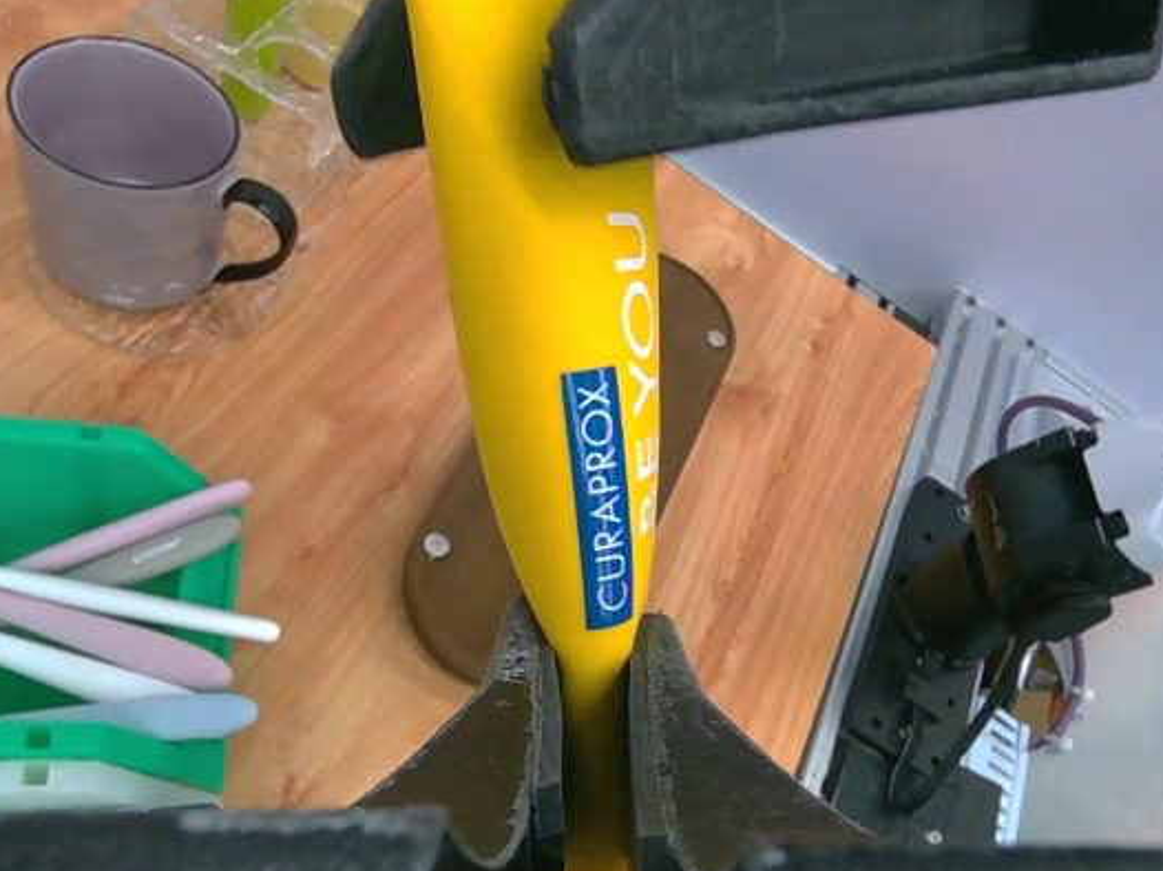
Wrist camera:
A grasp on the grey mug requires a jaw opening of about 9.2 cm.
